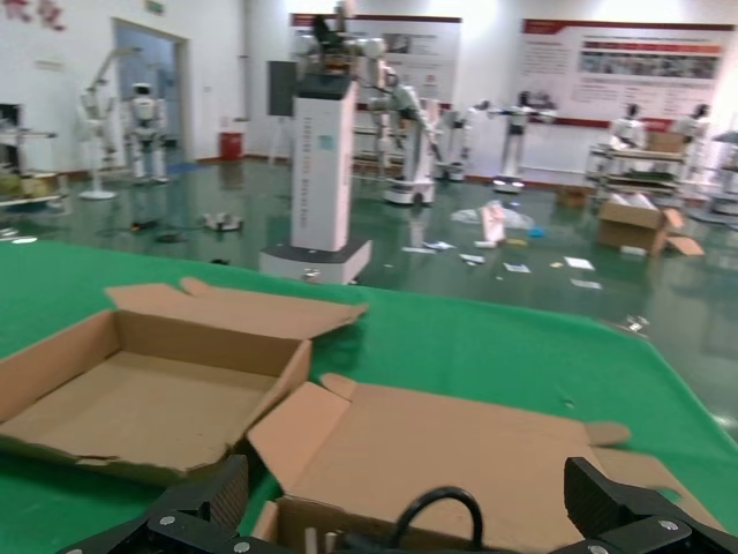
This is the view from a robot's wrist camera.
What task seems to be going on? Packing or unpacking cardboard boxes
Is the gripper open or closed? It's open
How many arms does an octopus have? Eight arms
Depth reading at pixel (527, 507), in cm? 33 centimeters
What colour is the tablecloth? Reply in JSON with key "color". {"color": "green"}
